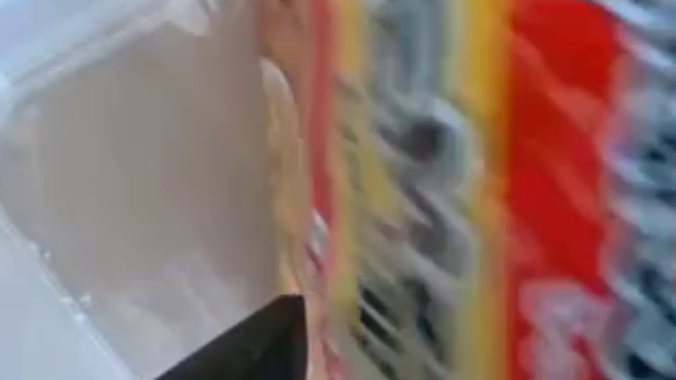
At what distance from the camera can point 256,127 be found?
156mm

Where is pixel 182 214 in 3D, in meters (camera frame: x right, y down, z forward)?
(-0.034, 0.006, 0.155)

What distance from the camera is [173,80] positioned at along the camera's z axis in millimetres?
150

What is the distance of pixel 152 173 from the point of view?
0.497 feet

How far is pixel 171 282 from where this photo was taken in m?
0.16

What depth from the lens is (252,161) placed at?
0.16m

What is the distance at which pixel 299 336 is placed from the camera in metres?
0.10

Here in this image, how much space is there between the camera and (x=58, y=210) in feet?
0.48

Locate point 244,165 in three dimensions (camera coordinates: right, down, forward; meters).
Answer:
(-0.020, -0.005, 0.157)

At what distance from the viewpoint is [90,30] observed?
0.14m

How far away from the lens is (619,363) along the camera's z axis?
64 millimetres
